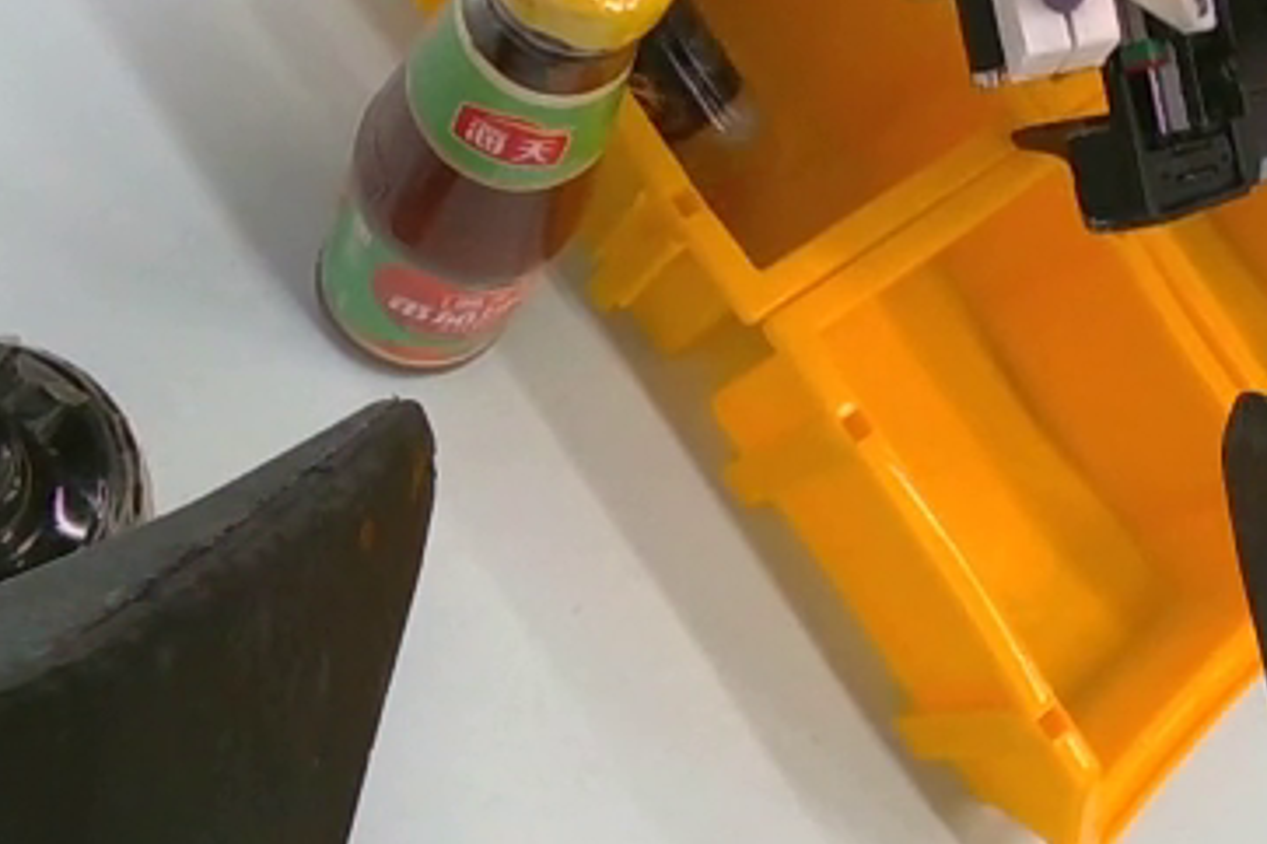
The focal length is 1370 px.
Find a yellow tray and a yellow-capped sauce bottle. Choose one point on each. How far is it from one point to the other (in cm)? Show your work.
Yellow tray: pixel (981, 404), depth ≈ 45.1 cm
Yellow-capped sauce bottle: pixel (484, 138), depth ≈ 26.1 cm
Difference across the image ≈ 13.4 cm
Depth difference = 45.1 − 26.1 = 19.0 cm
Straight-line distance = √(difference across the image² + depth difference²) = √(13.4² + 19.0²) = 23.2 cm
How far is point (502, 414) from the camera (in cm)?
38.4
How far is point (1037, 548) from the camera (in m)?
0.443
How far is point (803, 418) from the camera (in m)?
0.352
